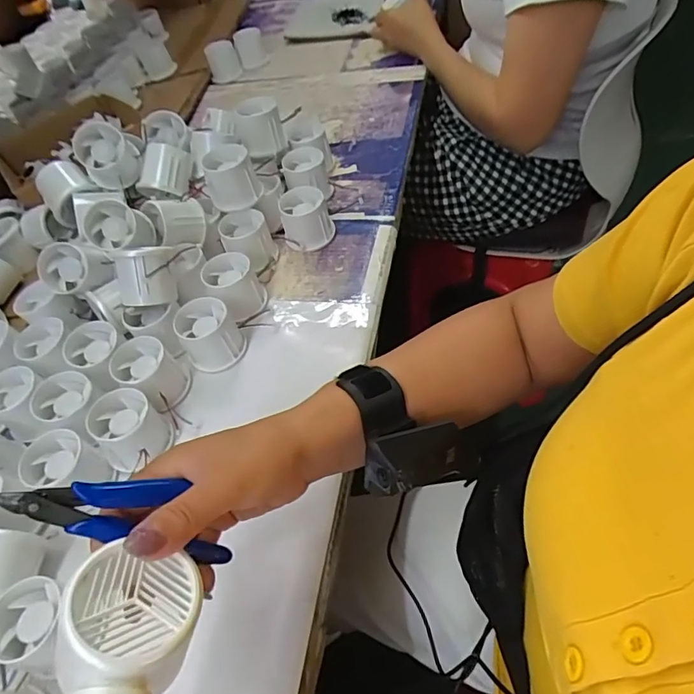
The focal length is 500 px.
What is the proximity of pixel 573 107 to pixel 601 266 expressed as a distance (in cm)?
53.2

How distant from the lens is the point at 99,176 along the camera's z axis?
0.529 m

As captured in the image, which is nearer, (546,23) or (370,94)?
(546,23)

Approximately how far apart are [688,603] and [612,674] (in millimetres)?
40

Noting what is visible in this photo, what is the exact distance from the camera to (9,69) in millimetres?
882

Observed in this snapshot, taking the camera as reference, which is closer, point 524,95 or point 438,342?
point 438,342

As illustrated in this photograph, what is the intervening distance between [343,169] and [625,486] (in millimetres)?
556

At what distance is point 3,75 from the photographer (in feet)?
2.919

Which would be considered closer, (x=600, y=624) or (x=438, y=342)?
(x=600, y=624)

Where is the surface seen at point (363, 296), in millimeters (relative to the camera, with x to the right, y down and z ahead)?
(17, -52, 508)

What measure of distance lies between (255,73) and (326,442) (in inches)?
32.40

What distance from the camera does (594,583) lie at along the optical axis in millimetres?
210

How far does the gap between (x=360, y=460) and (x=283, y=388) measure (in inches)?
6.45

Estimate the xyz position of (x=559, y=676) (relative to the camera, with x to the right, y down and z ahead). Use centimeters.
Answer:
(9.2, 14.3, 21.5)

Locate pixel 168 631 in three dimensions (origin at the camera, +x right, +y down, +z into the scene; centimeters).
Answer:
(-7.7, 12.2, 21.3)

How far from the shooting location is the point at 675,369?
0.208m

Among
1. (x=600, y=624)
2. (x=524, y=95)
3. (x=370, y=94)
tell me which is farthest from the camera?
(x=370, y=94)

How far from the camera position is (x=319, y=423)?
11.82 inches

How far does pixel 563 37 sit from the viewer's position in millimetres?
579

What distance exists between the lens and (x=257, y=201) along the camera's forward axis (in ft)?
1.800

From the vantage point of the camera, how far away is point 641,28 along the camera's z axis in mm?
653

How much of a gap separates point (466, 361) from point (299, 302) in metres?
0.217

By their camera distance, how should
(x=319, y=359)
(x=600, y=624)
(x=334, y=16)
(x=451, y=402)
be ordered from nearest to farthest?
1. (x=600, y=624)
2. (x=451, y=402)
3. (x=319, y=359)
4. (x=334, y=16)
